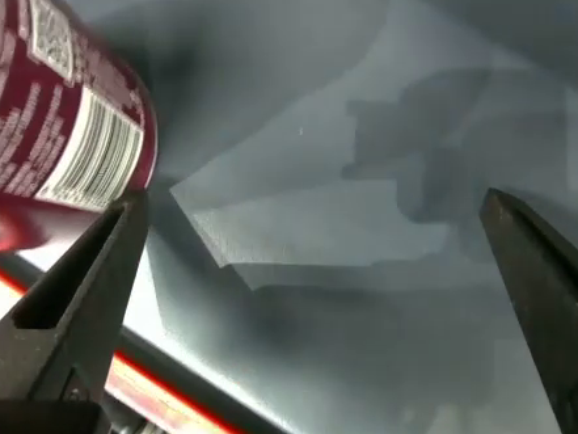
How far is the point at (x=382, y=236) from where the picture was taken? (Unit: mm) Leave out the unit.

136

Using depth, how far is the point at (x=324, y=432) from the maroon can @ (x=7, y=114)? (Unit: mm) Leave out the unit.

123

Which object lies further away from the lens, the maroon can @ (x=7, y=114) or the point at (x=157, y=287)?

point at (x=157, y=287)

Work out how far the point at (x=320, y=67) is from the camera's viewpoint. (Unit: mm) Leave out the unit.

139

